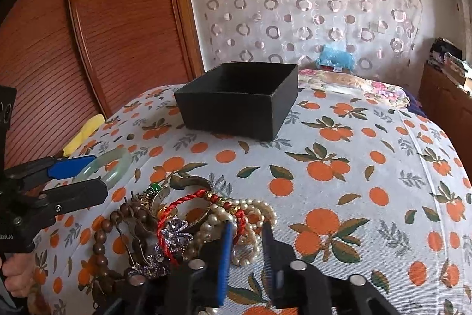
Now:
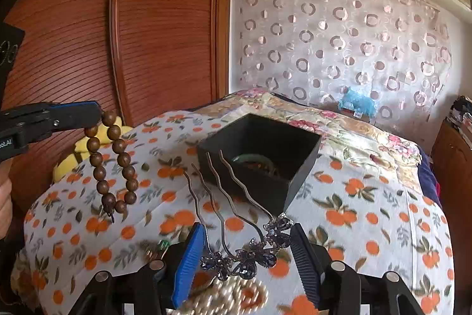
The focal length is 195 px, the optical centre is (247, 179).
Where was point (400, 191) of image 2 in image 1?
[392, 110]
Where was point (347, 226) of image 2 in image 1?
[345, 140]
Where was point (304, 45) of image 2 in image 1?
[270, 13]
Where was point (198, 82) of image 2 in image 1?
[172, 67]
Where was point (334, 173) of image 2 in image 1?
[320, 101]
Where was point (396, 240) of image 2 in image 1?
[400, 150]
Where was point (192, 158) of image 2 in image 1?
[174, 116]
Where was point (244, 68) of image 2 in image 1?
[215, 47]
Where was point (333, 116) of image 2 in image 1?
[313, 72]
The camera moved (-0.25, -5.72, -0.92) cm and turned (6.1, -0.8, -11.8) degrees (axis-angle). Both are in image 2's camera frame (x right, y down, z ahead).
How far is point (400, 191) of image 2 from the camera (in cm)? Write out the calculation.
Same point in image 1: (392, 110)
Lens distortion: too large to triangulate
Estimated depth ≈ 25.4 cm
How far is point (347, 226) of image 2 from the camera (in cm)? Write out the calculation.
Same point in image 1: (345, 140)
Lens distortion: too large to triangulate
Estimated depth ≈ 21.3 cm
